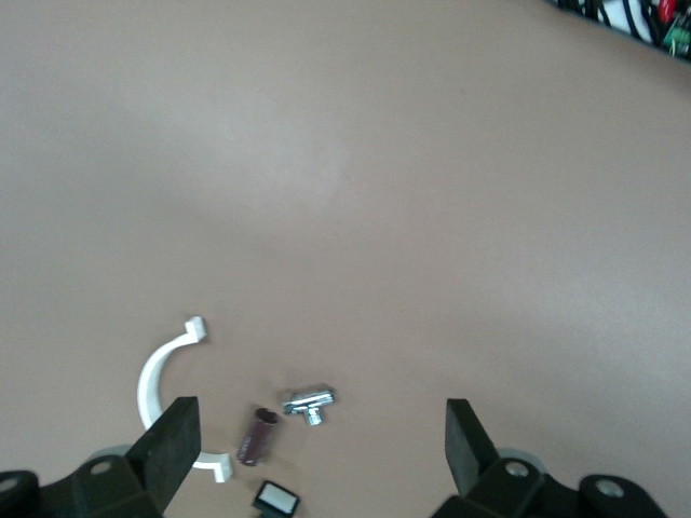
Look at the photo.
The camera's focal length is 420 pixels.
Question: What is the distance between the camera and the white arc clip seen at x=150, y=380? (in mm) Reply in plain English.
Answer: Roughly 512 mm.

Question: In this picture, the white arc clip seen at x=150, y=380 is left of the gripper or right? Reply in plain English.
Answer: The white arc clip seen at x=150, y=380? left.

